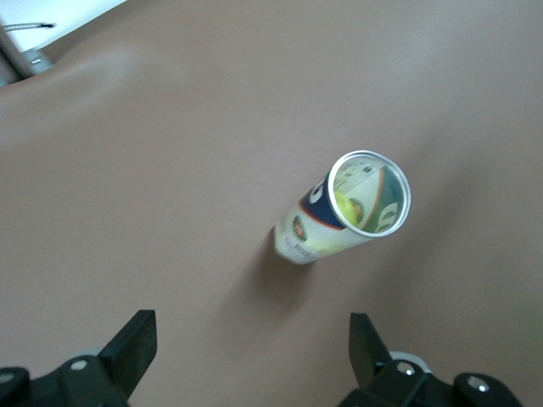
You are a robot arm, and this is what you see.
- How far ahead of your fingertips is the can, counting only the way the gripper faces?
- roughly 17.0 cm
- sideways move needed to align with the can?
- right: 9.5 cm
